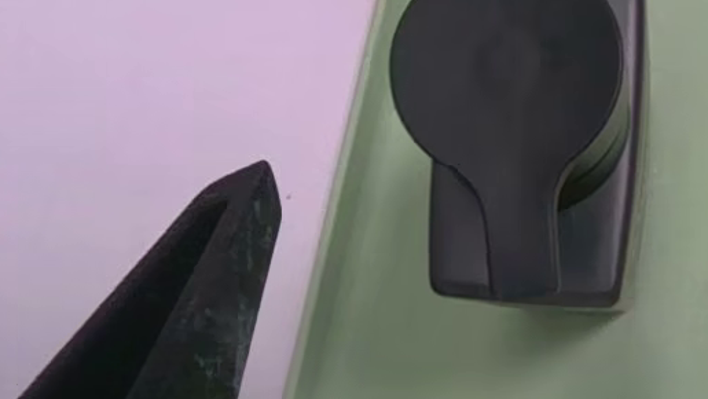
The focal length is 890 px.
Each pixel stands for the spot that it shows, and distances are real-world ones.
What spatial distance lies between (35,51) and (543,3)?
242mm

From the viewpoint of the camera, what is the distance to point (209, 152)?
0.293 m

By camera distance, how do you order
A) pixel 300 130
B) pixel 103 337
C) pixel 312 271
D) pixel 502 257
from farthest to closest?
pixel 300 130 → pixel 312 271 → pixel 502 257 → pixel 103 337

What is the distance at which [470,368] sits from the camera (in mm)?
250

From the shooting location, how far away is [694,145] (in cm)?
23.6

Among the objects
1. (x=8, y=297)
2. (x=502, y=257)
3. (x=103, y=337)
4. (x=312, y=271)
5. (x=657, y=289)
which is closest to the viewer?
(x=103, y=337)

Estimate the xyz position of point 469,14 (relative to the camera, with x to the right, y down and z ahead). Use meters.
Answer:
(0.016, -0.025, 0.120)

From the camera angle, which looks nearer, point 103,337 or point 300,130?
point 103,337

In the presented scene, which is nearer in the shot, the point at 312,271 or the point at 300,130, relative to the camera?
the point at 312,271

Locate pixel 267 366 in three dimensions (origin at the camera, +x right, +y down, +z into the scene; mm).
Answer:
(-24, 50, 273)

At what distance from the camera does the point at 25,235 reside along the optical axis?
313 millimetres

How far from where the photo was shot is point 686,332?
230 millimetres

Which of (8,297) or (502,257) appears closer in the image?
(502,257)

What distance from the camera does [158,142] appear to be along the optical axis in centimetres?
30.0

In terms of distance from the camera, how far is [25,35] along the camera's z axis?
0.323m

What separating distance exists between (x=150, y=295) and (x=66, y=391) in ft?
0.050

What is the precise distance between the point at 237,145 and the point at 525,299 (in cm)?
18.7

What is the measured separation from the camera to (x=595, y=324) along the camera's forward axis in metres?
0.239

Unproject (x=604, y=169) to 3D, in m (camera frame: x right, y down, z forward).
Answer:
(0.039, -0.005, 0.135)

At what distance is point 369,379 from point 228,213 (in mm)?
155

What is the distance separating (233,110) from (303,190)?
0.036 metres

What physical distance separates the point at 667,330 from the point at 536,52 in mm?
142

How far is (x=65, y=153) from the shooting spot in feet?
1.023
